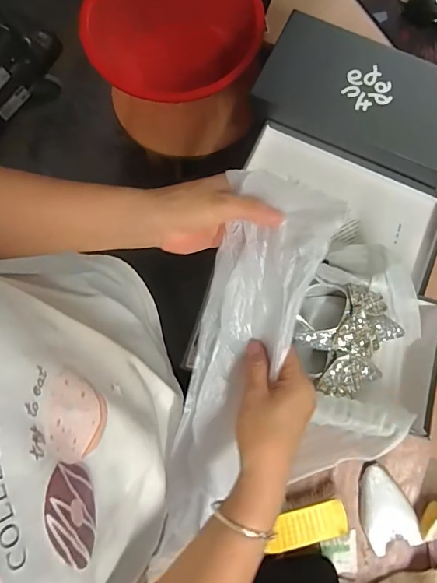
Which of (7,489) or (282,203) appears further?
(282,203)

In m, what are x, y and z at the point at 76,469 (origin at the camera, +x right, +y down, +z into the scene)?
(-0.081, 0.101, 0.311)

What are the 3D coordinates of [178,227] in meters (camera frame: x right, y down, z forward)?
(-0.031, -0.061, 0.389)

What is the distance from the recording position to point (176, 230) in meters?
0.391

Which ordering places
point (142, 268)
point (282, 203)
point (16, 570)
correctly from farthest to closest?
point (142, 268) > point (282, 203) > point (16, 570)

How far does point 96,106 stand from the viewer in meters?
1.358

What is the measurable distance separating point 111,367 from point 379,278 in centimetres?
31.8

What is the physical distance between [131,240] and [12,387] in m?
0.165

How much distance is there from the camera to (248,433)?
39.5cm

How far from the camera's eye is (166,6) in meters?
0.759

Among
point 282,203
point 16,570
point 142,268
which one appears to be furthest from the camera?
point 142,268

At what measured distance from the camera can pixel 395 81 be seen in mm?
548

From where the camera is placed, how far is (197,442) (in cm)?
47.4

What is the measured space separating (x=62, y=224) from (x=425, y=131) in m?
0.466

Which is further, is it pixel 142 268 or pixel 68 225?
pixel 142 268

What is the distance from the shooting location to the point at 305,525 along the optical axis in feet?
1.855

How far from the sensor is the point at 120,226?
1.270ft

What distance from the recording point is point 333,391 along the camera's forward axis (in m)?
0.544

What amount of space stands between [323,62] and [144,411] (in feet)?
1.613

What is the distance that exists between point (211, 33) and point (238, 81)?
17.5cm

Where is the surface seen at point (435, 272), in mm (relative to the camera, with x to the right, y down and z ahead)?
(310, -31, 592)

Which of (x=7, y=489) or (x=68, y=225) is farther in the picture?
(x=68, y=225)

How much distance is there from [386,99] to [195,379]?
440 mm
